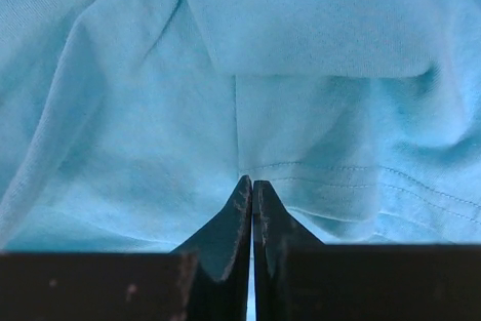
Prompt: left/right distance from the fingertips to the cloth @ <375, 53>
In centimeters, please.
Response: Right: 3.8 centimeters.

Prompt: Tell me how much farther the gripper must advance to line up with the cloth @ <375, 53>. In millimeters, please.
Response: 19 millimeters.

